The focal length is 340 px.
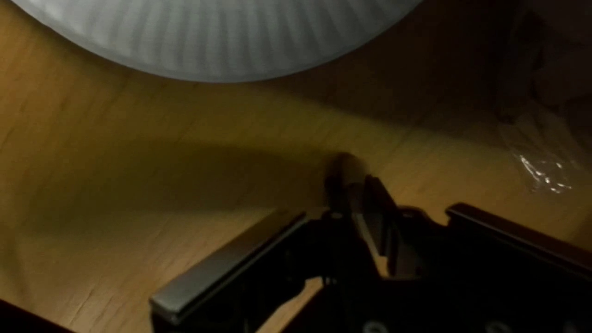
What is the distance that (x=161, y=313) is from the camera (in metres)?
0.081

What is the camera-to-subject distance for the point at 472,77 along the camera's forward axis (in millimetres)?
158

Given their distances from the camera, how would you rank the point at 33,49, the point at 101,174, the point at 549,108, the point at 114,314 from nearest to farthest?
1. the point at 549,108
2. the point at 33,49
3. the point at 101,174
4. the point at 114,314

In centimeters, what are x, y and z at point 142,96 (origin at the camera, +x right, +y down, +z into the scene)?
(-7.2, -3.3, 15.9)

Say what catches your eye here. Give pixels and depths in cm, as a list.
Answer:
- plate [217, 41]: 14.2 cm
- rounded form [350, 167]: 17.2 cm

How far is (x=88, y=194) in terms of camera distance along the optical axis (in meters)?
0.176

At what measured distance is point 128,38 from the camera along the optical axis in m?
0.140

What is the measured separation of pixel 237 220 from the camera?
18.4cm

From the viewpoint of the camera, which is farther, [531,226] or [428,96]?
[531,226]

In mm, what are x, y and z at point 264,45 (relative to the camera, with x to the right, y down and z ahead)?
(-13, -51, 142)

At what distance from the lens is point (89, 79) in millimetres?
155

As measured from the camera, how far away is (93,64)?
0.153 meters

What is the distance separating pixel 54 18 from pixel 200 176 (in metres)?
0.089

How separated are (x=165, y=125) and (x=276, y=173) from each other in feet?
0.193

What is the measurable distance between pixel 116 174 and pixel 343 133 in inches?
4.60

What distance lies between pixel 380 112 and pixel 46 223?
7.24 inches

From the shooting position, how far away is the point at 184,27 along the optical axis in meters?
0.141

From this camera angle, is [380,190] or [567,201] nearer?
[380,190]
